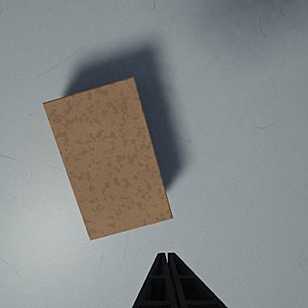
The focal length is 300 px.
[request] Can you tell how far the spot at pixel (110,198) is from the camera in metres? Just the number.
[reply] 0.221
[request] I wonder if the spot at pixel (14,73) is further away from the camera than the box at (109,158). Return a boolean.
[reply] true
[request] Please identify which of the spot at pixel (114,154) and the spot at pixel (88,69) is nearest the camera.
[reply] spot at pixel (114,154)
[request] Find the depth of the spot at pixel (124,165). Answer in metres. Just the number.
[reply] 0.216
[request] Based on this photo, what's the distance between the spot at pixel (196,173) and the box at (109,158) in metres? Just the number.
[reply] 0.096
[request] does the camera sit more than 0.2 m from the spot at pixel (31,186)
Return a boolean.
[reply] true
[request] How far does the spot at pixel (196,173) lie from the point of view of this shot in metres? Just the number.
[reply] 0.278
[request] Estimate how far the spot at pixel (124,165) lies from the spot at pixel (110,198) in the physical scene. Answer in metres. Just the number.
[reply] 0.027
